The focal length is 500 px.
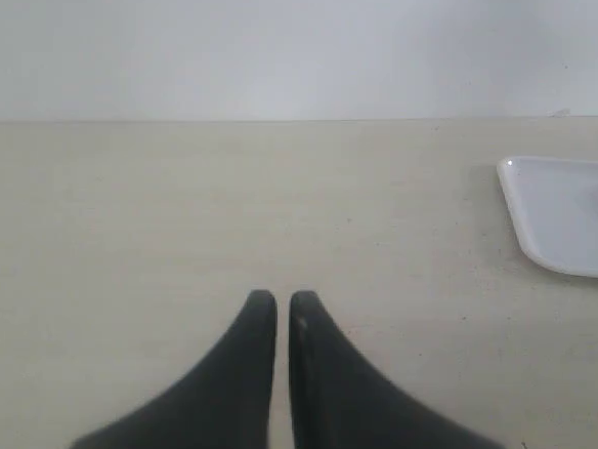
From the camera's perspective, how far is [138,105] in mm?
629

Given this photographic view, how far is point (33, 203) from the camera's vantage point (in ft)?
1.662

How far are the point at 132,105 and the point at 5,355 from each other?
0.369m

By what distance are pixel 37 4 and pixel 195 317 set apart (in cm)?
40.7

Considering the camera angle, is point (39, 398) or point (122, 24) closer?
point (39, 398)

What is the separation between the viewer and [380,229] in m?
0.458

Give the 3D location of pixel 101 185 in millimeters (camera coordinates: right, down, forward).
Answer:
(-210, -42, 535)

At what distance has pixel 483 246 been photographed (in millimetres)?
435

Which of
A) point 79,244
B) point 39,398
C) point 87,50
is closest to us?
point 39,398

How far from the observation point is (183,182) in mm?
535

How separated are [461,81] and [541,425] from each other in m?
0.437

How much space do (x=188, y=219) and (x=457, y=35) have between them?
371mm

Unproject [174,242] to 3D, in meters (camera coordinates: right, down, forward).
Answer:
(-0.111, 0.016, 0.449)

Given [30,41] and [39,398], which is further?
[30,41]

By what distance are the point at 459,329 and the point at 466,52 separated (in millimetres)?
373

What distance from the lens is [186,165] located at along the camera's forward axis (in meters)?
0.567

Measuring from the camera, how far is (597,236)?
443 millimetres

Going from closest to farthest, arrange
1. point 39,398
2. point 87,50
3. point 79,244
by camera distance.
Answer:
1. point 39,398
2. point 79,244
3. point 87,50

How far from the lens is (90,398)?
0.318 metres

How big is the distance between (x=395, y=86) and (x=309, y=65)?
11.1 cm

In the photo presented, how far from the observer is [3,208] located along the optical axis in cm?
50.0

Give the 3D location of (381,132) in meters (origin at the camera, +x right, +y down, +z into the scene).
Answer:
(0.103, -0.114, 0.628)
